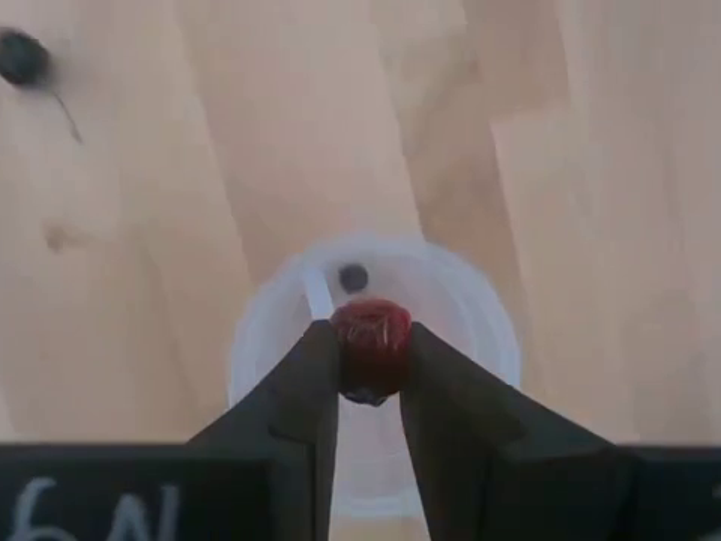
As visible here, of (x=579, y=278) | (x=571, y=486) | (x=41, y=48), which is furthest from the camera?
(x=579, y=278)

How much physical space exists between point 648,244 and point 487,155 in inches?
4.02

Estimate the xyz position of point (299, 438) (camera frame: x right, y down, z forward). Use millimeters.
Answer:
(-8, 21, 61)

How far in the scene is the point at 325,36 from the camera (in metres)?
0.240

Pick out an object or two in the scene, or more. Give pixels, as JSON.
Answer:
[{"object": "tupperware", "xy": [478, 325]}]

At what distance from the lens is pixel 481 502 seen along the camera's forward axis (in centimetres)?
6.3

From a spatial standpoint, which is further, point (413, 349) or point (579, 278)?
point (579, 278)

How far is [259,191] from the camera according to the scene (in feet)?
0.802

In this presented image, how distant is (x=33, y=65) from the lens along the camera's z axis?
0.707 ft

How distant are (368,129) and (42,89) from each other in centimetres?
16.1

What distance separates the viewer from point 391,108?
0.249 m

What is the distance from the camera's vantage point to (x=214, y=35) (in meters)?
0.233

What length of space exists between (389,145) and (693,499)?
22.9 cm

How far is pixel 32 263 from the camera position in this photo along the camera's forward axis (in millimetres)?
233

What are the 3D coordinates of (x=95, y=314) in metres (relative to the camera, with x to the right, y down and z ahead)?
(-0.136, 0.023, 0.240)

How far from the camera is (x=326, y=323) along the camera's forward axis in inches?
4.00

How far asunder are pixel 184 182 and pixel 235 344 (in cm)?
8.7

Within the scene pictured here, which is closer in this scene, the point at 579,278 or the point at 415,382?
the point at 415,382
